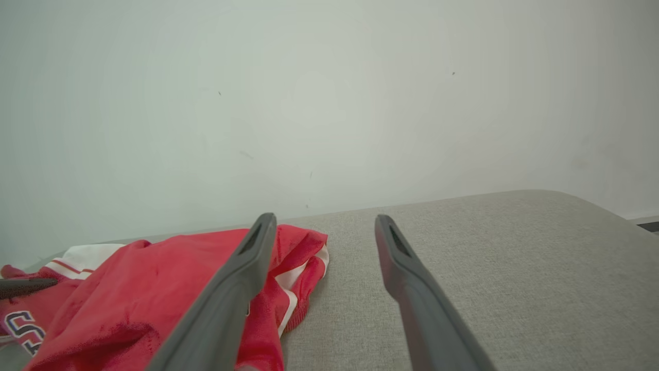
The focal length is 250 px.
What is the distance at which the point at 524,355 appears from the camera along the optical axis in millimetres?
169

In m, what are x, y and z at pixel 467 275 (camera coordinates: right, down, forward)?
(0.139, 0.089, 0.243)

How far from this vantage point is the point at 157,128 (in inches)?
24.91

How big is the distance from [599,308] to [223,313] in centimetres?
28.8

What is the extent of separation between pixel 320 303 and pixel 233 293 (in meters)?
0.19

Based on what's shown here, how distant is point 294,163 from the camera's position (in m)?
0.65

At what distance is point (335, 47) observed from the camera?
0.54 metres

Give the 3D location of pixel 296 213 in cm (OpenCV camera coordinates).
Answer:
(-8.1, 7.7, 70.2)

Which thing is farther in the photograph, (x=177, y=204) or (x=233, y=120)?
(x=177, y=204)

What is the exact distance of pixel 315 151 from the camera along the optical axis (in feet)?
2.08

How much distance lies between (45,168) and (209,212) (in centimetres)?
49.1

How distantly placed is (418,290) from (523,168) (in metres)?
0.74

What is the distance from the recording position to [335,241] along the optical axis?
0.34m

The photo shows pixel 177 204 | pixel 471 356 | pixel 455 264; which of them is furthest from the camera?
pixel 177 204

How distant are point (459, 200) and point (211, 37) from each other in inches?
23.77

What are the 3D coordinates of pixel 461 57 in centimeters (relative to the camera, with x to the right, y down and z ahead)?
(29.5, -27.7, 53.3)

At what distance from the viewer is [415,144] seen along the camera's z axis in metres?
0.61

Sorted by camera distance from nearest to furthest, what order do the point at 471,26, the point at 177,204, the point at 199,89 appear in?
1. the point at 471,26
2. the point at 199,89
3. the point at 177,204

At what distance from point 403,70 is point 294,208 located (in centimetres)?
43.8

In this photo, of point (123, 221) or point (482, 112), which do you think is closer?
point (482, 112)

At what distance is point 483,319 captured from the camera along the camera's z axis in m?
0.20

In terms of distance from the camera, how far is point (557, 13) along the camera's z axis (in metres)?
0.48
